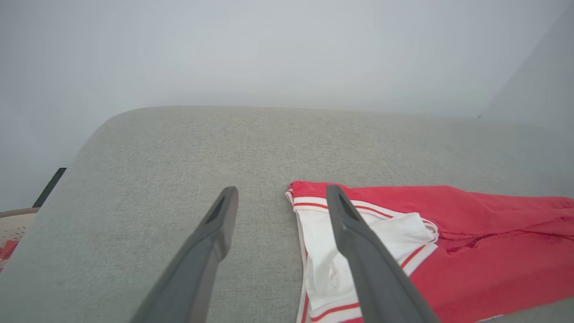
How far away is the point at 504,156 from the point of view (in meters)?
0.384

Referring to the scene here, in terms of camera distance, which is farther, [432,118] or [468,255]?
[432,118]

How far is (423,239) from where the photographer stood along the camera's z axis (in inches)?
9.17

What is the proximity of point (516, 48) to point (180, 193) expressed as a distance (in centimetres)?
88.1

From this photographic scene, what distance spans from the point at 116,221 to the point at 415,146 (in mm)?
440

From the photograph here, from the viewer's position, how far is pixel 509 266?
23.3cm

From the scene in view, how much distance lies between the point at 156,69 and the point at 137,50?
5.0 cm

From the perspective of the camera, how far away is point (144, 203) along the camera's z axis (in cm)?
26.6

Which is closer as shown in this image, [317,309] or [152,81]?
[317,309]

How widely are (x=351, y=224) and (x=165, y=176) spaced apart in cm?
28.3

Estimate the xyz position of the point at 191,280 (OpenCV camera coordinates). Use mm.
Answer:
(-26, 35, 61)

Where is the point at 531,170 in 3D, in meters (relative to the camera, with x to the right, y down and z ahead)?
(0.432, 0.025, 0.367)

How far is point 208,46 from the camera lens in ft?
1.522

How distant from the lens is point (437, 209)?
0.268 m

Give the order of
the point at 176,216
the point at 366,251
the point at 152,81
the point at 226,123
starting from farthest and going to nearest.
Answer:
the point at 152,81 → the point at 226,123 → the point at 176,216 → the point at 366,251

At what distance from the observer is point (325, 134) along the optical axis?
378mm

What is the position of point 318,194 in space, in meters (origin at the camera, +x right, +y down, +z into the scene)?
(0.038, 0.045, 0.259)

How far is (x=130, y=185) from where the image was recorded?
283 mm

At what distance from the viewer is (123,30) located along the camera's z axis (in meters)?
0.421

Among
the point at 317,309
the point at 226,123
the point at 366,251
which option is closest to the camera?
the point at 366,251

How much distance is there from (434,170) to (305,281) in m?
0.257

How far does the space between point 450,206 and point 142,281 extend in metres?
0.355
